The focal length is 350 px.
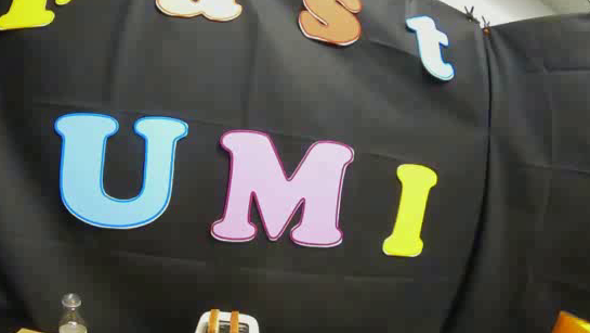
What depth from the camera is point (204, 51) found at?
2.708 feet

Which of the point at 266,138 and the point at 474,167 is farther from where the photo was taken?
the point at 474,167

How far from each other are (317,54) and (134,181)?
0.60m

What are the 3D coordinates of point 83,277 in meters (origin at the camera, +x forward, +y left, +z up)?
(0.692, 0.508, -0.307)

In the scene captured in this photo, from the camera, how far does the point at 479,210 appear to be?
3.142 ft

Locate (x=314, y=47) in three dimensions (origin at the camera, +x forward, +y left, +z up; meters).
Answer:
(0.892, -0.072, 0.361)

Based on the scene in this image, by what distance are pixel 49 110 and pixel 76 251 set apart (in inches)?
16.69

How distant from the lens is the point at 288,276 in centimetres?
85.0

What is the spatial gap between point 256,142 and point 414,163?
43.6 centimetres

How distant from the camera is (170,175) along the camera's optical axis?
2.570 feet

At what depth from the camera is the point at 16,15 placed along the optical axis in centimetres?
67.6

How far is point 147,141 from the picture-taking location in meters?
0.77

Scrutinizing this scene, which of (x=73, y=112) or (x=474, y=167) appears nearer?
(x=73, y=112)

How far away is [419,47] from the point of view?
38.55 inches

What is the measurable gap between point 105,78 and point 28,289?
65.8 centimetres

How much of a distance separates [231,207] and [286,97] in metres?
0.34

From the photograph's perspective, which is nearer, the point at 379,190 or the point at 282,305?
the point at 282,305

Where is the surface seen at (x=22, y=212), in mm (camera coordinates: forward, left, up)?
(644, 656, -111)

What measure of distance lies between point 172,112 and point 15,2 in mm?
658

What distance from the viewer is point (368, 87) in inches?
36.08

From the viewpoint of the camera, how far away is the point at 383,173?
0.93m
